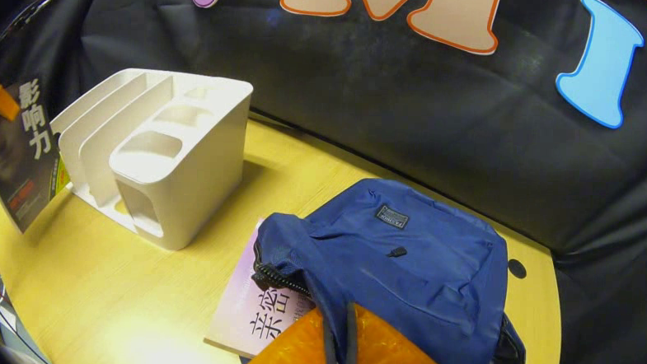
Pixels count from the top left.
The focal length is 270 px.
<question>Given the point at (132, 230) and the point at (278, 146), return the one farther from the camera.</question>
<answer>The point at (278, 146) is the farther one.</answer>
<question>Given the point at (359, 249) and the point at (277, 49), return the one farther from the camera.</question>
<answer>The point at (277, 49) is the farther one.</answer>
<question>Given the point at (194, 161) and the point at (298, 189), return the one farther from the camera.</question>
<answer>The point at (298, 189) is the farther one.</answer>
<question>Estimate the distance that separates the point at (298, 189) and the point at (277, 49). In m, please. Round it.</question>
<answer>Straight line: 0.30 m.</answer>
